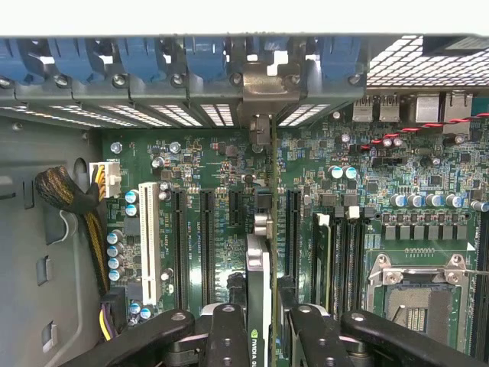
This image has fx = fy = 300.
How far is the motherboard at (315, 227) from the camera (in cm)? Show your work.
Physical size ≈ 27.5 cm
Endpoints: (107, 215), (479, 237)
Size in the image = √((479 − 107)² + (237 − 215)²) = 373 px
Distance = focal length × physical size ÷ size in the image = 300 × 27.5 ÷ 373 = 22.1 cm
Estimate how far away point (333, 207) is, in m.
0.207
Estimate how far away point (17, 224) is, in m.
0.143
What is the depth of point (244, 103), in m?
0.112
